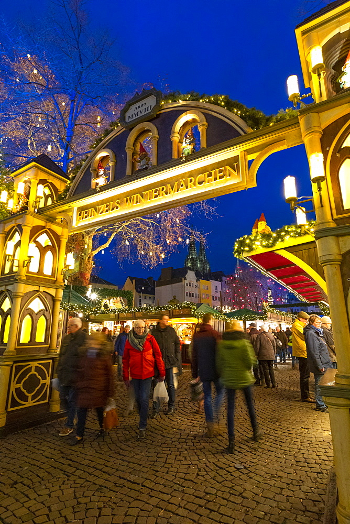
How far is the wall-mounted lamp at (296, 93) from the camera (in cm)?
317.2
